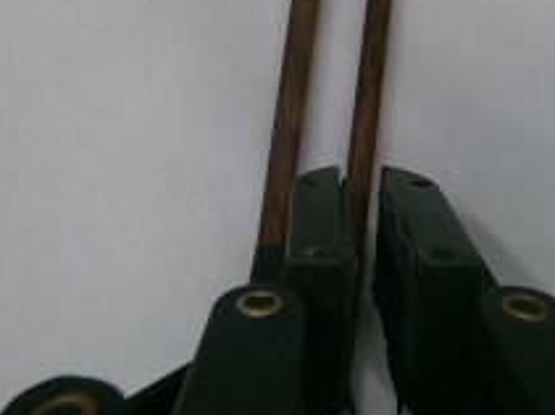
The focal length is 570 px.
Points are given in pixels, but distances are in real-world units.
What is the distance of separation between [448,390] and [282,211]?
0.05 meters

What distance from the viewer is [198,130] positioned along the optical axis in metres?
0.12

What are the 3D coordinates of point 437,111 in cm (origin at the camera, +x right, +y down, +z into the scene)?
(3.5, -2.1, 12.1)

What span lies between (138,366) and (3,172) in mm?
52

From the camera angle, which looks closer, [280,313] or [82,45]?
[280,313]

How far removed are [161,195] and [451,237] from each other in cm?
6.6

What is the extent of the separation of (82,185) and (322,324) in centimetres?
7.2

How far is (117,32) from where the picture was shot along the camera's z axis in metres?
0.13

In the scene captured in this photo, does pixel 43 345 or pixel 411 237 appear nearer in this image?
pixel 411 237

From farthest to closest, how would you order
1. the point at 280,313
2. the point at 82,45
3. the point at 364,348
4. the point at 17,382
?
the point at 82,45 > the point at 17,382 > the point at 364,348 > the point at 280,313

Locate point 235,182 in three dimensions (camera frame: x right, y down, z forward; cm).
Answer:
(-0.9, -0.5, 12.1)

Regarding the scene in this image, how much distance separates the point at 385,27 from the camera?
0.13 metres

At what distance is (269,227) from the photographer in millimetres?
116

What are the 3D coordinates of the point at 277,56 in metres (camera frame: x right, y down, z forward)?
(0.000, -0.035, 0.129)

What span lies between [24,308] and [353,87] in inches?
3.22

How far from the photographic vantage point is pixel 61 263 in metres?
0.12

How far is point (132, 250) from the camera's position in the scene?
118 millimetres

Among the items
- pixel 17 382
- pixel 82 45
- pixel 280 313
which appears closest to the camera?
pixel 280 313

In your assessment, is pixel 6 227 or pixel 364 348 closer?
pixel 364 348

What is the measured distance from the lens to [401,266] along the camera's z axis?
0.08 metres

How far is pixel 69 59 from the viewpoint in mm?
133

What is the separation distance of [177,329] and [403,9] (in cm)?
8.7

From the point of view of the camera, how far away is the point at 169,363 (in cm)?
11.1
